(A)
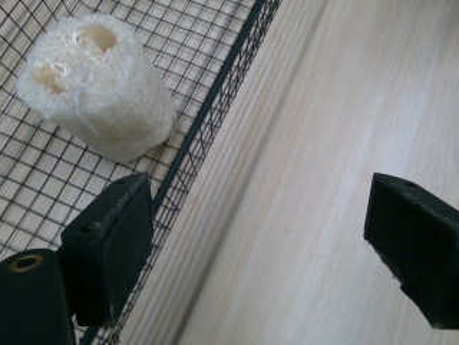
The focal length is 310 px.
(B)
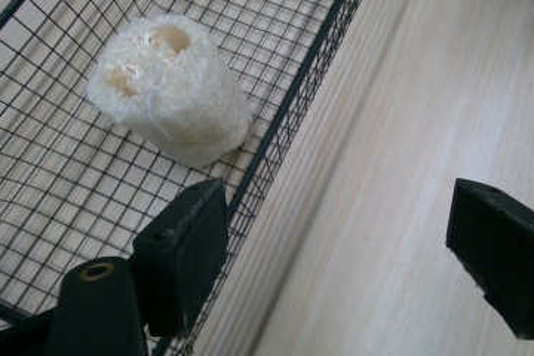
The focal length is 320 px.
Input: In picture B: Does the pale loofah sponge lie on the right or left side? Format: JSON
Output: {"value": "left"}
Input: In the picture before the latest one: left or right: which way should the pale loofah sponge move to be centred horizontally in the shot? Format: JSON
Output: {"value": "right"}
